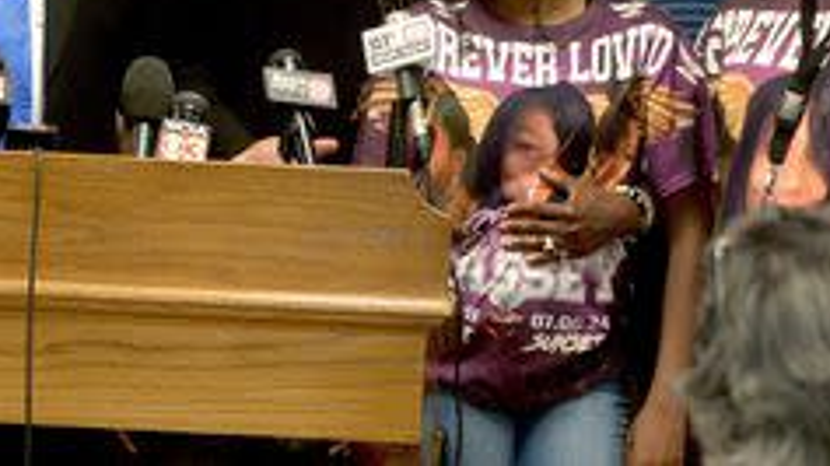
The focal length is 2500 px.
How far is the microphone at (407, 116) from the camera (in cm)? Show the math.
Edge pixels: (401, 11), (391, 167)
True size across the view ≈ 24.6 cm
Size in the image = √((401 - 391)² + (167 - 11)²) = 156 px
Depth = focal length × true size / size in the image = 2500 × 24.6 / 156 = 394.2 cm
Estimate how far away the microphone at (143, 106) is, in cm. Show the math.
Edge pixels: (156, 56), (133, 156)
True size across the view ≈ 14.8 cm
Size in the image = √((156 - 133)² + (156 - 56)²) = 103 px
Depth = focal length × true size / size in the image = 2500 × 14.8 / 103 = 359.2 cm
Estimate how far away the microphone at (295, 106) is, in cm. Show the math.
Edge pixels: (282, 47), (314, 164)
True size across the view ≈ 17.7 cm
Size in the image = √((314 - 282)² + (164 - 47)²) = 121 px
Depth = focal length × true size / size in the image = 2500 × 17.7 / 121 = 365.7 cm
